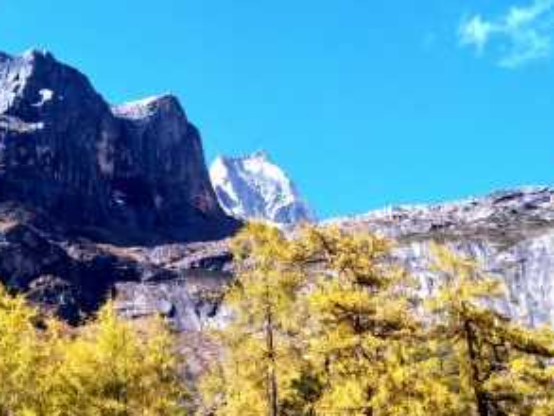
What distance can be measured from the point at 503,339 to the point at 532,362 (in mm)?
1309

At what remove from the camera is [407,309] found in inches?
839

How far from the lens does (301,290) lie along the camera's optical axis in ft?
76.7

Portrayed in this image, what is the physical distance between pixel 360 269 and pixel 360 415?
3.80 m

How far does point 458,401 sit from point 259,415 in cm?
907

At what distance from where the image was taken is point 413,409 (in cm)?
1961

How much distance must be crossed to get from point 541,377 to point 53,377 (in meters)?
12.5

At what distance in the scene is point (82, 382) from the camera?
22827 millimetres

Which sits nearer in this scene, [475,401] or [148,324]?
[475,401]

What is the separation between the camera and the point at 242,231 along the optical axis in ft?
76.4

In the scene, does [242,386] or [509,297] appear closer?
[509,297]

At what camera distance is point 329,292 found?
20.9 metres

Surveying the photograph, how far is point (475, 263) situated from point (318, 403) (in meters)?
5.41

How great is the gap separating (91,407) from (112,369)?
4.23 feet

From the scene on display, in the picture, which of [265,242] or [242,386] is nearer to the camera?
[265,242]

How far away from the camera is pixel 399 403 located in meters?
19.9

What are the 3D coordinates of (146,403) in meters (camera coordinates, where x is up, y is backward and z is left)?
(-5.56, -23.82, 3.74)

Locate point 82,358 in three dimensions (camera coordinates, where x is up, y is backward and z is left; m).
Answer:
(-4.22, -23.29, 5.49)

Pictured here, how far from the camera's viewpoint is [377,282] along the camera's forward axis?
21.9 meters

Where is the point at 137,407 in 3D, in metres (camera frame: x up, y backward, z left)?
(-5.62, -23.59, 3.98)

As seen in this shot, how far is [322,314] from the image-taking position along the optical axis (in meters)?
21.0
